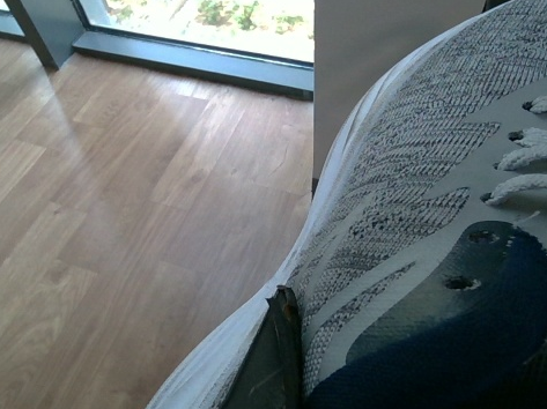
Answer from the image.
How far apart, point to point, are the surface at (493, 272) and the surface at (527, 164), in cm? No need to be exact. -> Somewhere around 3cm.
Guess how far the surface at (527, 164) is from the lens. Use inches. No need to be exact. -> That's 3in.
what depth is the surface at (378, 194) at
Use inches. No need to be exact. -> Its depth is about 4in.
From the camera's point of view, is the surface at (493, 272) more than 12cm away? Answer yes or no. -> no
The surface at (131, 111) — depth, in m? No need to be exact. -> I'd say 1.32m.
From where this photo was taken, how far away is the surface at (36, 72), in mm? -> Close to 1492mm.
